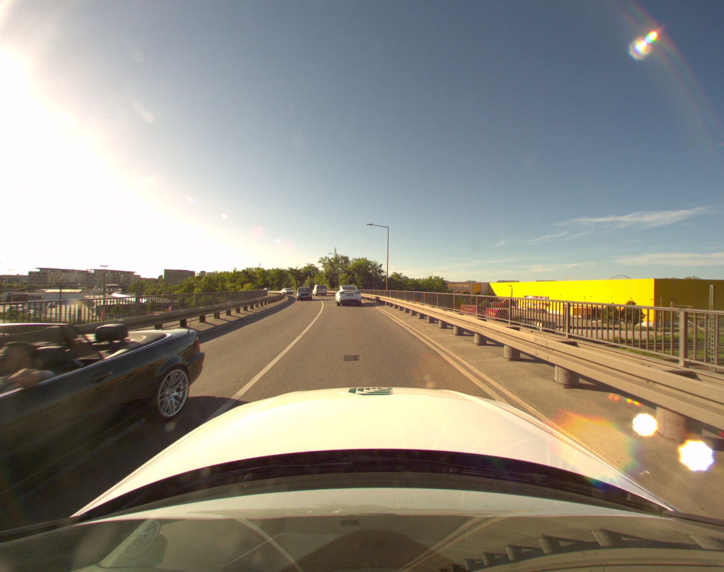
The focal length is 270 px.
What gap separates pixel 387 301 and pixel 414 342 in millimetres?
12593

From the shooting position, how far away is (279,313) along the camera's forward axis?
16192 mm

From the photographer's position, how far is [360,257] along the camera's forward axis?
242ft

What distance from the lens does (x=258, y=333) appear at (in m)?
9.19

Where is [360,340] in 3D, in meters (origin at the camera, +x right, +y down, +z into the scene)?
(-0.18, 1.54, 7.59)

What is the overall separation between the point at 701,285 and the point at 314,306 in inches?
4421

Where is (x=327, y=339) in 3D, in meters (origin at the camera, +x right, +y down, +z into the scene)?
(-1.14, 1.57, 7.76)

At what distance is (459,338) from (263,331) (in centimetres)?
656

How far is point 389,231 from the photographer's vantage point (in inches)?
1266

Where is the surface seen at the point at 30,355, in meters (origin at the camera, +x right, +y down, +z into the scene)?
(-3.87, 0.81, 3.12)

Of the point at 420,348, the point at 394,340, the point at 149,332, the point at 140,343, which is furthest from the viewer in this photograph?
the point at 394,340

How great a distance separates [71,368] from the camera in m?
2.03

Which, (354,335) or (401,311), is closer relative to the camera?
(354,335)

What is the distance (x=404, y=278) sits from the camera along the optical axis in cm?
7939

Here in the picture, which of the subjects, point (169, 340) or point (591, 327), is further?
point (591, 327)

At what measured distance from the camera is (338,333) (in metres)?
8.70

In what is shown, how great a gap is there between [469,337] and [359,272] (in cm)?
5584

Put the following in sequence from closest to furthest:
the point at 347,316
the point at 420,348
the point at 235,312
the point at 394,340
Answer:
the point at 420,348 → the point at 394,340 → the point at 347,316 → the point at 235,312

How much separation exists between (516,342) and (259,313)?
582 inches

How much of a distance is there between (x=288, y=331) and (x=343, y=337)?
227cm

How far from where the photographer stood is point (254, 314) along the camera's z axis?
15093 millimetres

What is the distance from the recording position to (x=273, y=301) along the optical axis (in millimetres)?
25622

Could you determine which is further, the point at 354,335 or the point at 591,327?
the point at 354,335
